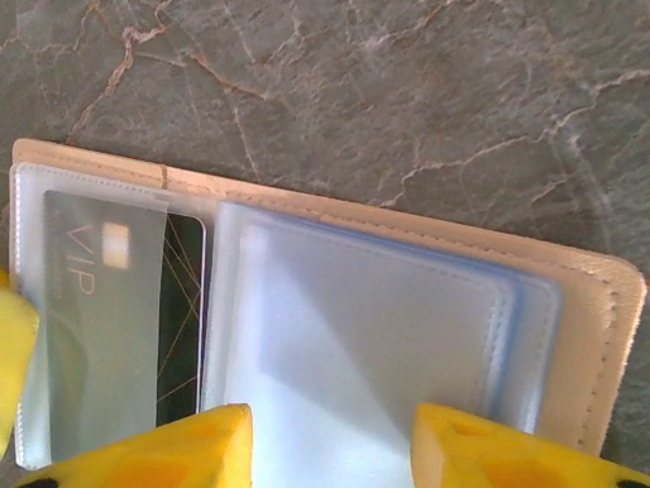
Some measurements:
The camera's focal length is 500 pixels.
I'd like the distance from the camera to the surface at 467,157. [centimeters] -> Close to 8.9 cm.
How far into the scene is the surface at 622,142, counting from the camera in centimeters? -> It's about 7.7 cm away.
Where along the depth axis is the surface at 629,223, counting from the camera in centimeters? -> The depth is 7.8 cm.
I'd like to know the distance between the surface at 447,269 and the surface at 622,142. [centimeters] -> Looks like 3.5 cm.
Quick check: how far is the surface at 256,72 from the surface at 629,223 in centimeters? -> About 7.8 cm.
